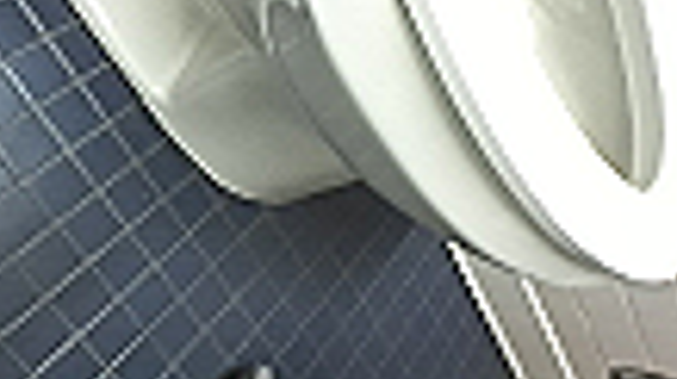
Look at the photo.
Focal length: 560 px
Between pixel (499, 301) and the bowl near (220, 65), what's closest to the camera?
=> Pretty sure it's the bowl near (220, 65).
